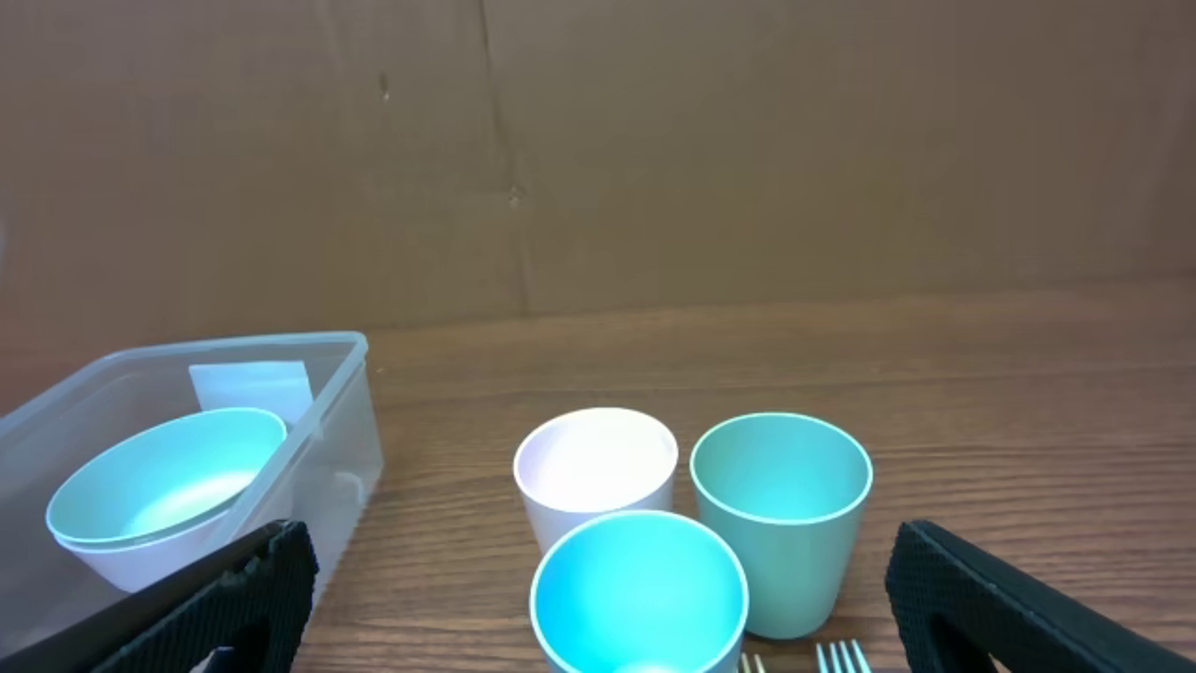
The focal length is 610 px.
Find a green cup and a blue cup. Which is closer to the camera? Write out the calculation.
Green cup: at (778, 466), depth ≈ 30.6 cm
Blue cup: at (641, 582), depth ≈ 25.2 cm
Depths: 25.2 < 30.6
Closer: blue cup
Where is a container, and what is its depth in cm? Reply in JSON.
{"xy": [292, 374], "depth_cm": 40.3}
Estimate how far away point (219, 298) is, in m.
0.647
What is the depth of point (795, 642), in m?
0.277
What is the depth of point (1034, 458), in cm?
37.3
